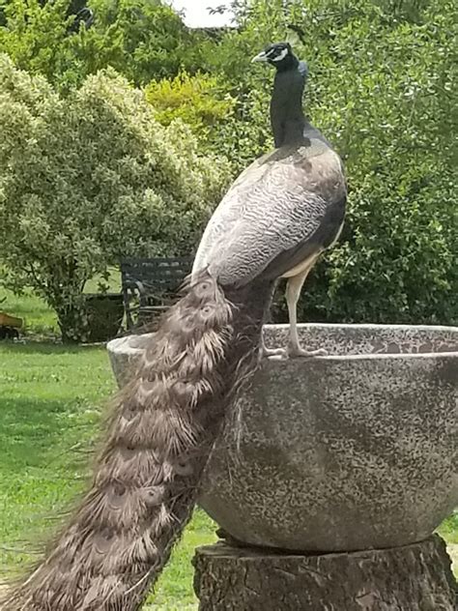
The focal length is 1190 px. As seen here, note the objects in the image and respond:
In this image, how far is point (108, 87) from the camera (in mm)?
13922

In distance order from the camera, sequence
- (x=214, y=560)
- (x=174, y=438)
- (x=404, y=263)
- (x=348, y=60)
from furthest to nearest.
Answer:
(x=404, y=263), (x=348, y=60), (x=214, y=560), (x=174, y=438)

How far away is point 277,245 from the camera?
9.66ft

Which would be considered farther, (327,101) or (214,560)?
(327,101)

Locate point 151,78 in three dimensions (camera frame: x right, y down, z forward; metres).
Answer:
(-1.35, -3.92, 20.53)

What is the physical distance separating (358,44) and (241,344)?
16.9 feet

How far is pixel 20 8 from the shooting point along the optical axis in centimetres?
1694

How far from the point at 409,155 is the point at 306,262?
4.38 metres

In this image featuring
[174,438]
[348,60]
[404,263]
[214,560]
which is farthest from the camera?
[404,263]

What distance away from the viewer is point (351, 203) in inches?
464

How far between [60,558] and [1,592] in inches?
8.8

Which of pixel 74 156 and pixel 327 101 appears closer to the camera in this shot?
pixel 327 101

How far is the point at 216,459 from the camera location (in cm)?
293

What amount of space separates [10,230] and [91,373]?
324cm

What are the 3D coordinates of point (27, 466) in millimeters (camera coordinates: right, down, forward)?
(-1153, 921, 6789)

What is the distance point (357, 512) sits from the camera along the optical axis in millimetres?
3012

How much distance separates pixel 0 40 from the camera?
55.2ft

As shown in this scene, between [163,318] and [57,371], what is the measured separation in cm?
814

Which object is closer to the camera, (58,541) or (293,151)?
(58,541)

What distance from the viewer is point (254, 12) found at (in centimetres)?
960

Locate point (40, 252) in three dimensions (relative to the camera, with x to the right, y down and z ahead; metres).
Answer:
(-2.11, -0.59, 13.25)

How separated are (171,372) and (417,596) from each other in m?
1.02

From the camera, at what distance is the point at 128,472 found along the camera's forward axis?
2738 mm
